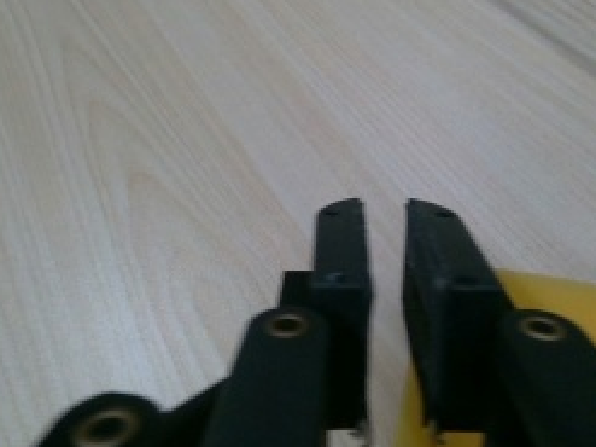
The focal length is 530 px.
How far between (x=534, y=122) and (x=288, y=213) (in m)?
0.084

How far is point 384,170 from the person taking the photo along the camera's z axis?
0.546 ft

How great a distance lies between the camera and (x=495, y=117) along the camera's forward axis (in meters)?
0.166

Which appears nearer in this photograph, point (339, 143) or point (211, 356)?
point (211, 356)

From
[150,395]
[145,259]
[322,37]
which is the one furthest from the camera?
[322,37]

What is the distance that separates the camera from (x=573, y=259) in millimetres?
141

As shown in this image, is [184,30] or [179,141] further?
[184,30]

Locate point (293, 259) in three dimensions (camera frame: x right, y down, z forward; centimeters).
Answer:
(-0.1, 1.1, 15.9)

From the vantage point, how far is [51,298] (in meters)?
0.173

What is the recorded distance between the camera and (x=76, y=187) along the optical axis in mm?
192

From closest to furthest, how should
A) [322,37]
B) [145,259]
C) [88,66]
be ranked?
[145,259] < [322,37] < [88,66]

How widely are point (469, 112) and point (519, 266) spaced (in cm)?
5.6

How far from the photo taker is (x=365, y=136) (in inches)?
6.83

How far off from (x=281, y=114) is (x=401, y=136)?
4.4 centimetres

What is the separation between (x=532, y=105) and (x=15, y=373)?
181mm

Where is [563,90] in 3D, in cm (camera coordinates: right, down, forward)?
(8.7, -4.3, 16.5)

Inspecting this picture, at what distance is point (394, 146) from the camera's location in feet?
0.556

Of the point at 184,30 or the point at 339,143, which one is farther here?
the point at 184,30

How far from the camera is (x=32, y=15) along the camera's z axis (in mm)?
245

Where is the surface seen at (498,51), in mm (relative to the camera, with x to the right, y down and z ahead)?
(70, -60, 177)

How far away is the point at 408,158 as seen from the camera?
0.166 meters

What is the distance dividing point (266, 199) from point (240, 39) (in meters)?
0.076

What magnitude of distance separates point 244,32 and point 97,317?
12.0 centimetres
